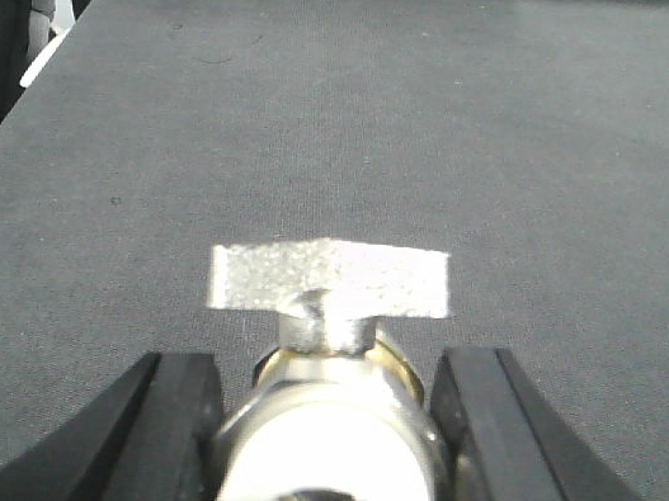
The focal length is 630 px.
the conveyor bench near (536,112) z distance from camera:
24.5 inches
the valve near (329,279) z distance from camera:
4.6 inches
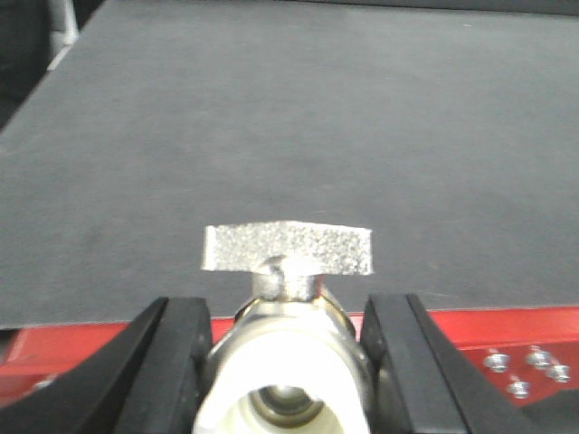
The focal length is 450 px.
the white-bodied valve near (288,270) z distance from camera:
4.5 inches
the surface at (514,70) z distance from camera:
31.6 inches
